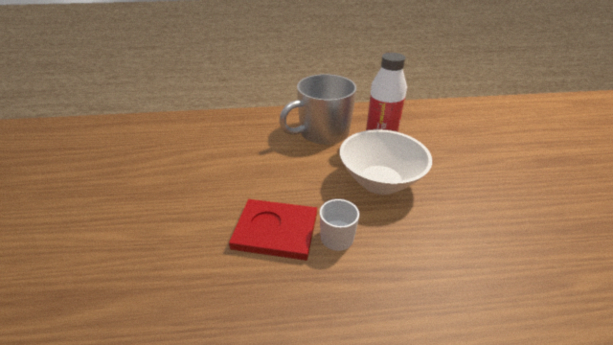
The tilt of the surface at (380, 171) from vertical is 89°.
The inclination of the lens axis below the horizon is 39°.
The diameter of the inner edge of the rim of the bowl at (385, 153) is 10.4 cm.
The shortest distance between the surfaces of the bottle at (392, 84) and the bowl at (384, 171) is 1.7 cm.
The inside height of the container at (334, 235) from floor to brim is 3.0 cm.
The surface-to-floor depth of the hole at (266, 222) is 0.3 cm.
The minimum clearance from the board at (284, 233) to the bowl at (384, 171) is 5.7 cm.
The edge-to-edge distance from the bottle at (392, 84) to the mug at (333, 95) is 2.2 cm.
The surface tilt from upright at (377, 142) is 31°.
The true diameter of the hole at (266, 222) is 3.4 cm.
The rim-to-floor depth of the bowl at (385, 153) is 3.9 cm.
